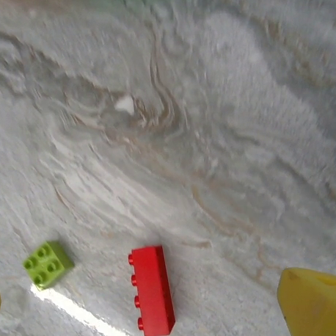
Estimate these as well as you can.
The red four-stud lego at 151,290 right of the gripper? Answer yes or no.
yes
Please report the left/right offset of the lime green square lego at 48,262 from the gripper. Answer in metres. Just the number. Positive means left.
+0.076
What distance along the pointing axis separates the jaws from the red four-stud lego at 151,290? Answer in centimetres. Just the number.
8.7
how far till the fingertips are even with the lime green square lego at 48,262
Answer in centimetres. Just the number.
12.4
